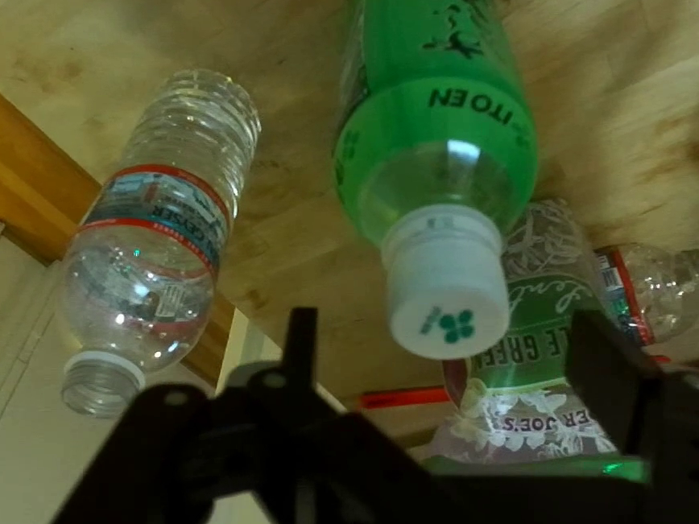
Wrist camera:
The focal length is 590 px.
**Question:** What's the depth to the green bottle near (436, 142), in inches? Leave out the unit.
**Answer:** 6.4

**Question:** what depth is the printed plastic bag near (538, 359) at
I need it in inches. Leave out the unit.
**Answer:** 11.1

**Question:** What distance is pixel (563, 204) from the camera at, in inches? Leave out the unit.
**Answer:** 14.8

